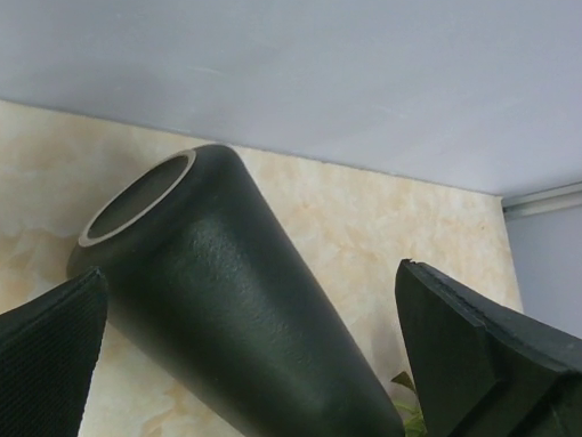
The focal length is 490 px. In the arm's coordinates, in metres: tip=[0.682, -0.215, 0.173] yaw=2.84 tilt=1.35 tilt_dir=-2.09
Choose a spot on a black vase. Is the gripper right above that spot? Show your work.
Black vase: pixel (218, 299)
Going straight down, the gripper lands at: (139, 308)
Offset right in the picture ≈ 0.029 m
Offset up in the picture ≈ 0.006 m
Picture right, in the arm's axes = (cos(yaw), sin(yaw)) = (cos(2.84), sin(2.84)) = (-0.955, 0.297)
Picture up, in the arm's axes = (-sin(yaw), cos(yaw)) = (-0.297, -0.955)
Move = offset right * picture right + offset up * picture up = 0.029 * (-0.955, 0.297) + 0.006 * (-0.297, -0.955) = (-0.029, 0.003) m
Goal = tip + move = (0.682, -0.215) + (-0.029, 0.003) = (0.653, -0.212) m
Distance to move = sqrt((-0.029)^2 + 0.003^2) = 0.029 m
Lined up (within 0.02 m)? 0.029 >= 0.02, so no
